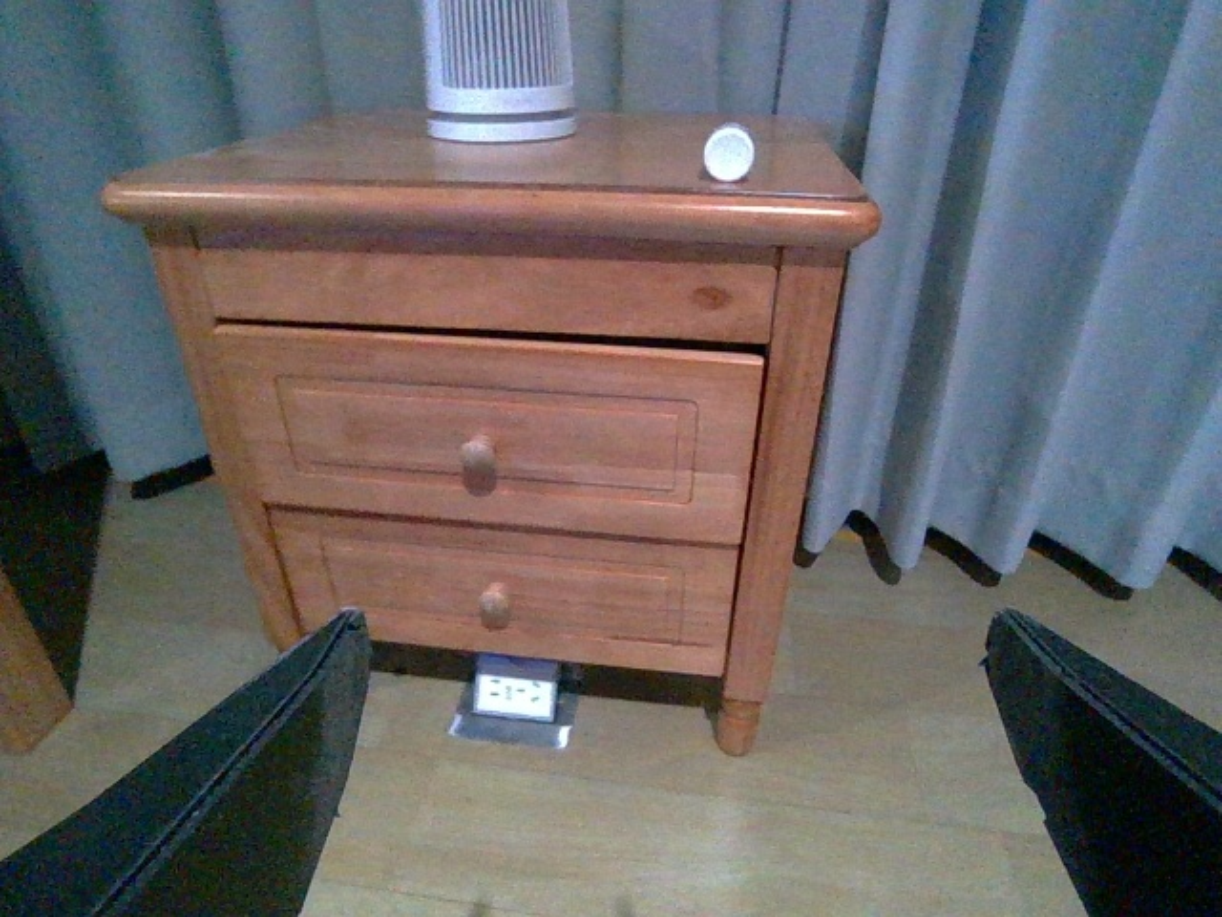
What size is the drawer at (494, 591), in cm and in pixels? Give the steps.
Physical size ≈ 37.4 cm
Endpoints: (287, 574), (731, 612)
Size in the image = √((731 − 287)² + (612 − 574)²) = 446 px
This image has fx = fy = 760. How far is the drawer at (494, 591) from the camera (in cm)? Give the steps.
Distance = focal length × physical size / size in the image = 760 × 37.4 / 446 = 63.7 cm
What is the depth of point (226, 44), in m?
0.770
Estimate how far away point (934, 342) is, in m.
0.774
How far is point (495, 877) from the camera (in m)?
0.613
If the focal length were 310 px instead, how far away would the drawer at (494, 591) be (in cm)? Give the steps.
Distance = focal length × physical size / size in the image = 310 × 37.4 / 446 = 26.0 cm
